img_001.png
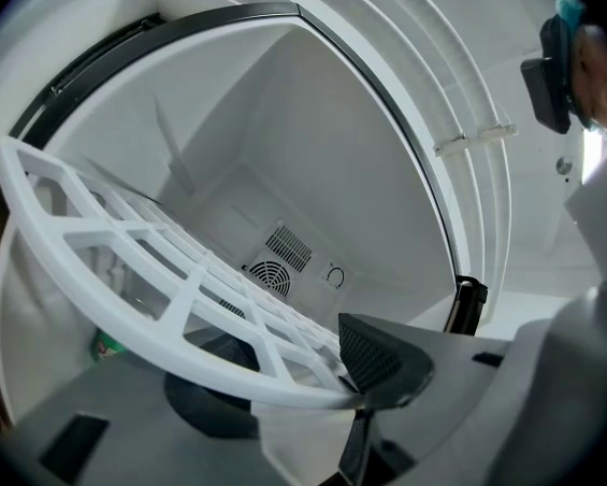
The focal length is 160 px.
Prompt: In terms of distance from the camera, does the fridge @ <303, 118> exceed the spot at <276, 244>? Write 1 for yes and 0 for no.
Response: 0

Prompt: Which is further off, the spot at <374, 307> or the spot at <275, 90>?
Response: the spot at <374, 307>

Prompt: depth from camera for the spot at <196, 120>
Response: 7.8cm

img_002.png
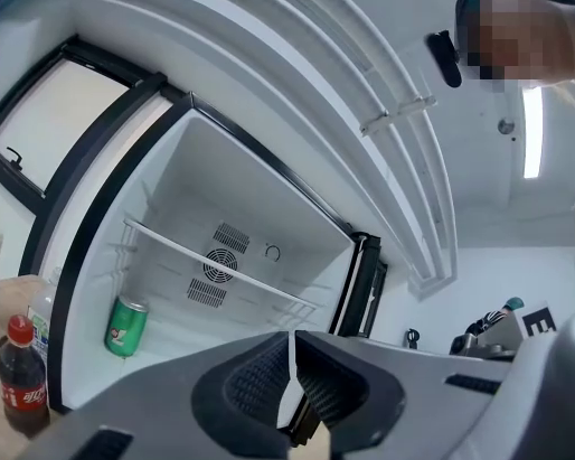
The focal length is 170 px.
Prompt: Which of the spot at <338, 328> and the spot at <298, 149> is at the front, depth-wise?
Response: the spot at <338, 328>

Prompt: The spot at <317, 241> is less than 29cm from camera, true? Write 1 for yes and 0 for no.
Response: 0

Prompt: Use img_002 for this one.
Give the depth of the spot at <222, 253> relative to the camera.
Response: 37.6cm

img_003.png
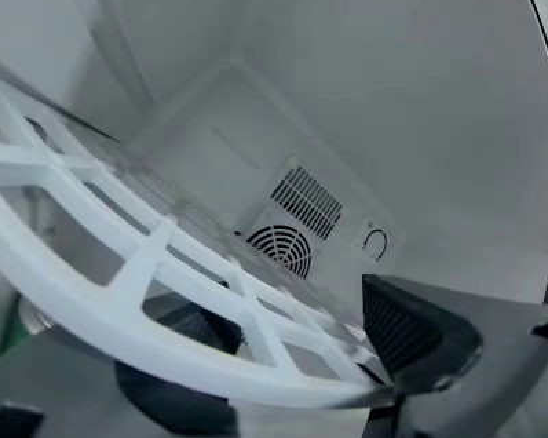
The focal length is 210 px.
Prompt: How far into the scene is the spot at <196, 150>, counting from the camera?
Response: 17.8cm

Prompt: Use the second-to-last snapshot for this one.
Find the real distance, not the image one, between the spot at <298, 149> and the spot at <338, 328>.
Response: 89.9cm

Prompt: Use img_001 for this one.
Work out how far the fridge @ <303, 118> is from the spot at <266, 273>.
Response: 21.8cm

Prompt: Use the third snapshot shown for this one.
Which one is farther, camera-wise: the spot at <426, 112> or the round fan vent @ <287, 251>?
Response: the round fan vent @ <287, 251>

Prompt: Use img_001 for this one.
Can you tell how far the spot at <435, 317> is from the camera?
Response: 20.0cm

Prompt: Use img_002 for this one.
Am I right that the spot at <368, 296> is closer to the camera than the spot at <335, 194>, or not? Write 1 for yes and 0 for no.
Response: 1

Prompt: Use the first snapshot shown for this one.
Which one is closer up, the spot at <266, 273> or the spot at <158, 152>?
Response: the spot at <158, 152>

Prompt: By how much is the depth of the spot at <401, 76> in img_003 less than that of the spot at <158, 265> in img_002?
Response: 21.2cm

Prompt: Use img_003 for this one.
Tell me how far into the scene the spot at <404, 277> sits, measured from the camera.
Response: 26.3cm

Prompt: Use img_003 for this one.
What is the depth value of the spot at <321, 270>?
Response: 24.7cm

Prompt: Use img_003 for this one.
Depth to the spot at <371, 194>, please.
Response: 24.5cm

